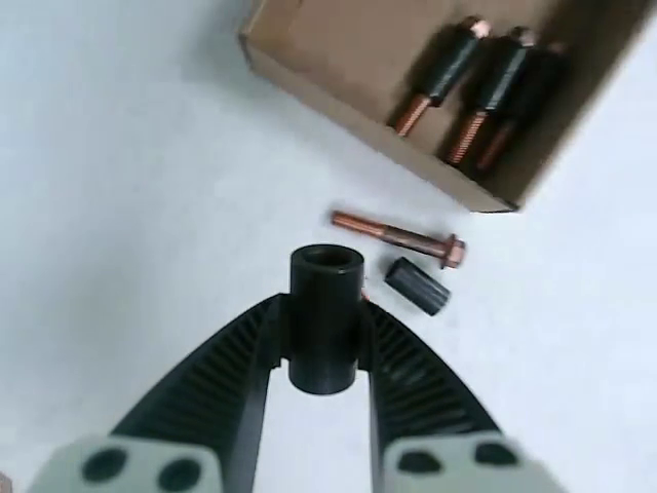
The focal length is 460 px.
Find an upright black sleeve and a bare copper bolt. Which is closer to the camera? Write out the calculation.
Upright black sleeve: at (325, 344), depth ~ 11.9 cm
Bare copper bolt: at (395, 234), depth ~ 25.1 cm
Depths: 11.9 < 25.1
Closer: upright black sleeve
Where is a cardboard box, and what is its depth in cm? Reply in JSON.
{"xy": [339, 42], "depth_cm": 25.0}
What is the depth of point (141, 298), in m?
0.257
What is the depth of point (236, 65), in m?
0.250
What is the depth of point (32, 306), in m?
0.254
